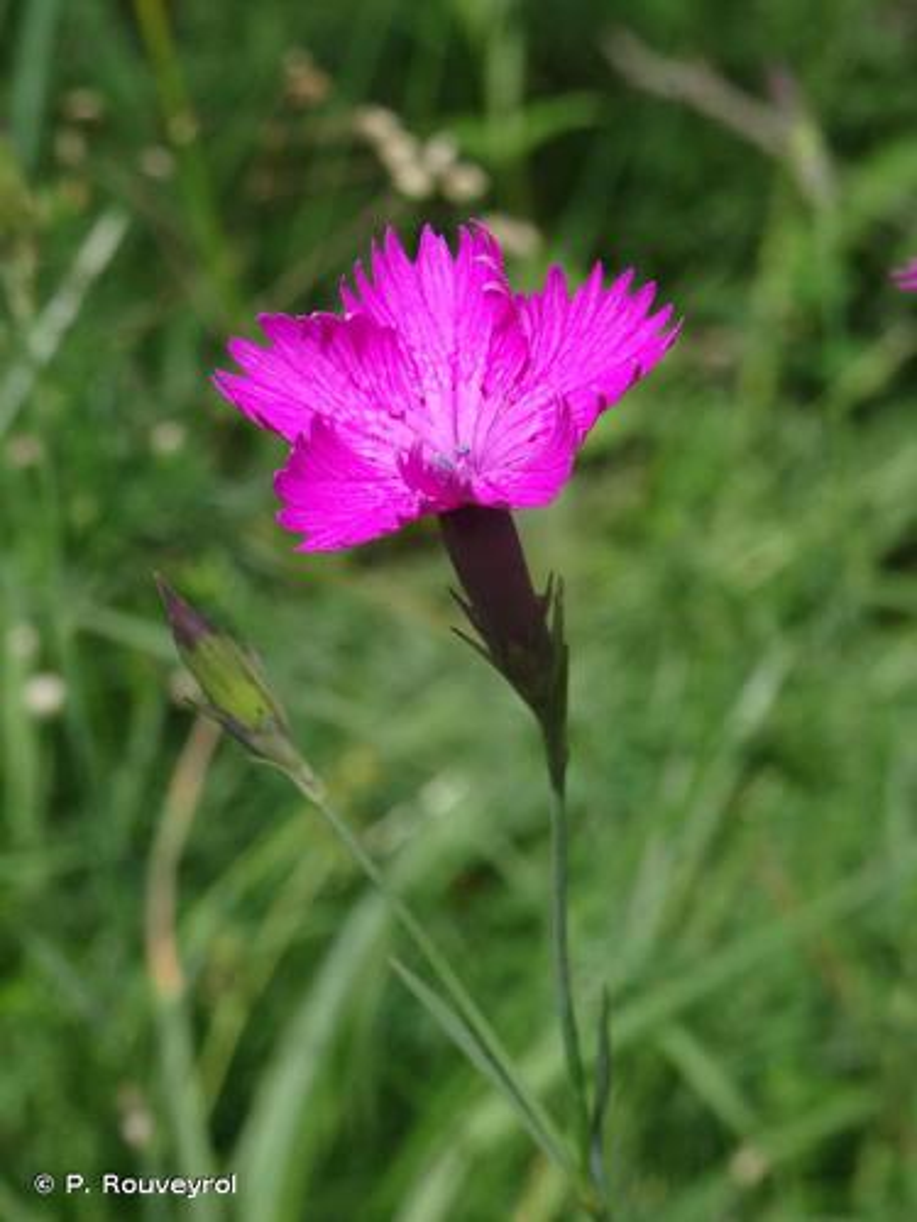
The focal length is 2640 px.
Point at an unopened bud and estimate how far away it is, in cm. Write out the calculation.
Pixel: (228, 683)
Endpoints: (157, 578), (289, 766)
Size in the image = sqrt((289 - 157)^2 + (766 - 578)^2) = 230 px
Actual size: about 1.7 cm
Depth = focal length * actual size / size in the image = 2640 * 1.7 / 230 = 19.5 cm
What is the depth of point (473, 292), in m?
0.185
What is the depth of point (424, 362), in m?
0.187
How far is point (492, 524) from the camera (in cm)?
17.9
